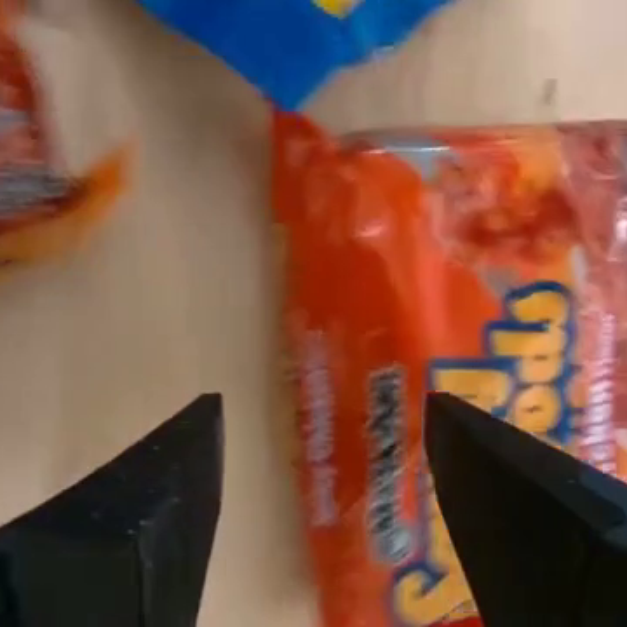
How far away does the orange-red packet at 474,331 sit from the point where this was shot?
Options: 12.3 centimetres | 7.2 centimetres
Answer: 12.3 centimetres
Left or right: where is the orange-red packet at 474,331 relative to the jaws?
Options: right | left
Answer: right
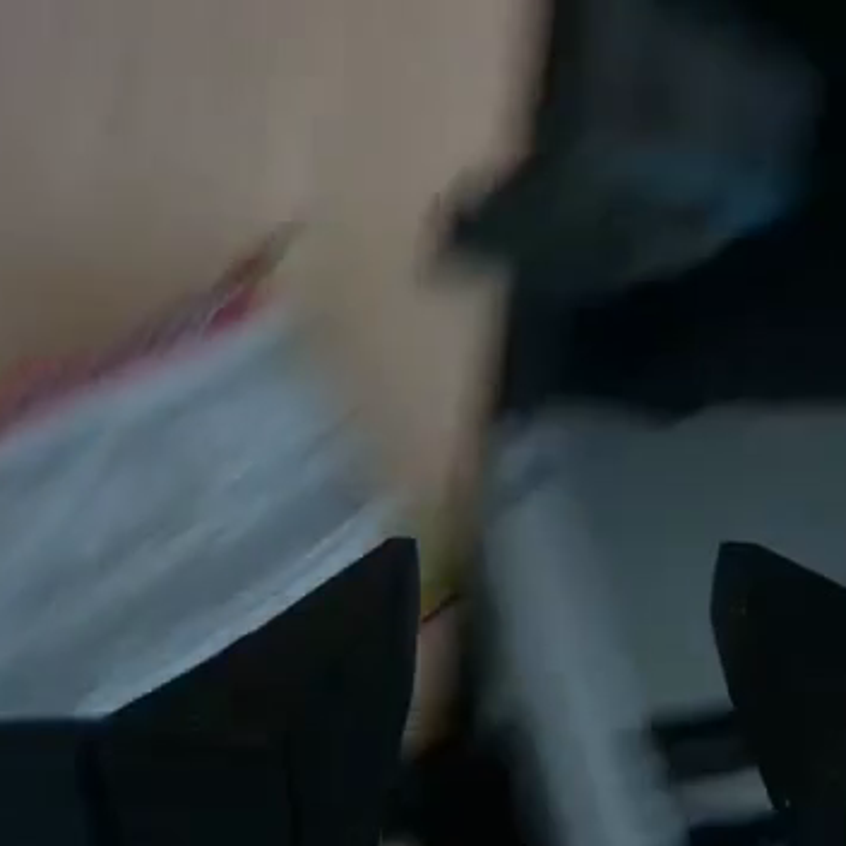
How far away does the loose packet at 42,520 sit from the point where this was shot?
Options: 10.7 centimetres | 35.6 centimetres | 19.5 centimetres | 5.8 centimetres
Answer: 19.5 centimetres
Left or right: where is the loose packet at 42,520 relative to the jaws?
Options: right | left
Answer: left
